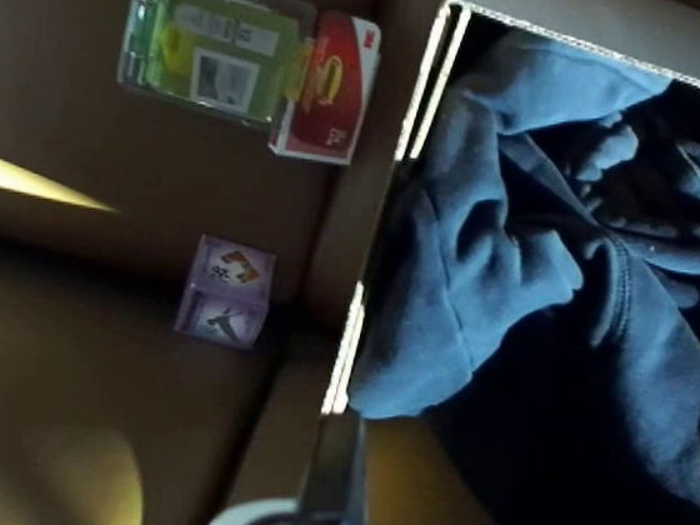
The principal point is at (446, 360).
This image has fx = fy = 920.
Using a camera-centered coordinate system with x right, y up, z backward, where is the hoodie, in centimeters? [4.8, 4.0, -45.9]
